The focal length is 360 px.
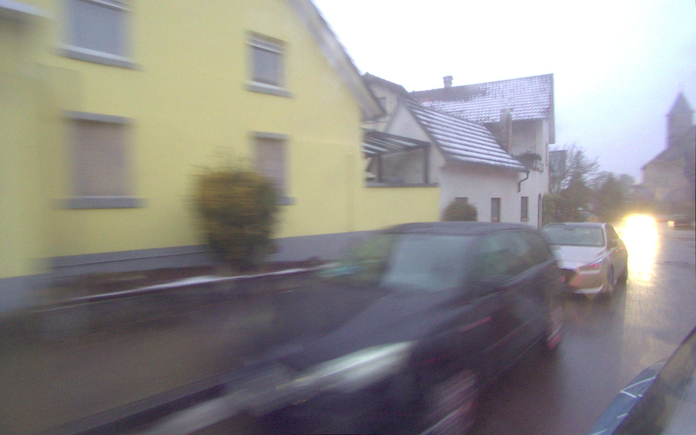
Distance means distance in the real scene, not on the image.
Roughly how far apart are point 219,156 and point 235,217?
220cm

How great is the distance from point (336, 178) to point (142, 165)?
15.9 feet

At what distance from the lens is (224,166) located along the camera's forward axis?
8132 millimetres

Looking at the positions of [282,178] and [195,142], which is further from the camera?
[282,178]

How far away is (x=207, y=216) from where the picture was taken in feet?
22.0

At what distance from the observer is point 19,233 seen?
4730 millimetres

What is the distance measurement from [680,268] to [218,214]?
13.4 meters

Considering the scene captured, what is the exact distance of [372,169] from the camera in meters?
15.1

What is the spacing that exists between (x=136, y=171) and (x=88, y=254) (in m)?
1.74

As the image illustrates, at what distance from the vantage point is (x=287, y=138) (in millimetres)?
9131

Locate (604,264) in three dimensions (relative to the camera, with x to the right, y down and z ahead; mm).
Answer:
(5007, 945, 6905)

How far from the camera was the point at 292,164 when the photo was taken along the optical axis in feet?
30.7

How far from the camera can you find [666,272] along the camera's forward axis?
398 inches

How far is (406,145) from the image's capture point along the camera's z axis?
41.8 ft

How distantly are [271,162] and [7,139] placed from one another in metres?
5.03

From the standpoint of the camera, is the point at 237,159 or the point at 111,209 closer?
the point at 111,209

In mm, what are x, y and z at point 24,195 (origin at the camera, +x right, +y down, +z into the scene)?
(-4202, -224, 4741)

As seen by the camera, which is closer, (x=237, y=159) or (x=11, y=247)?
(x=11, y=247)

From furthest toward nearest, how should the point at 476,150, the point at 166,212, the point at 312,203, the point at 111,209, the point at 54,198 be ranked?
the point at 476,150 > the point at 312,203 > the point at 166,212 > the point at 111,209 > the point at 54,198

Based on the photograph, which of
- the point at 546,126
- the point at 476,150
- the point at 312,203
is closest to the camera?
the point at 312,203

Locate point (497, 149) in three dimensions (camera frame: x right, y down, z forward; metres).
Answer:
(7.20, -2.88, 16.77)

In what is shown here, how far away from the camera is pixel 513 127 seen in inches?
666

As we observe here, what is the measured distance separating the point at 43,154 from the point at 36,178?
4.67 feet
